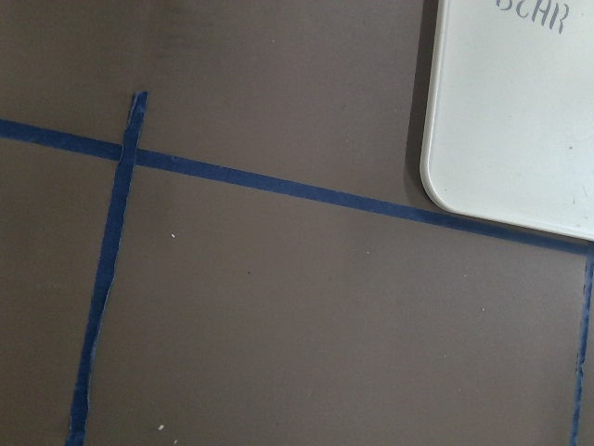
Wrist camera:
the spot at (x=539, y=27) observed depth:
37.0 centimetres
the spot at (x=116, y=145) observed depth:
25.2 centimetres
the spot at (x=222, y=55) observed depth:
27.5 centimetres
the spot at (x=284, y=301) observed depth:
28.5 centimetres
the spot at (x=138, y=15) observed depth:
25.8 centimetres
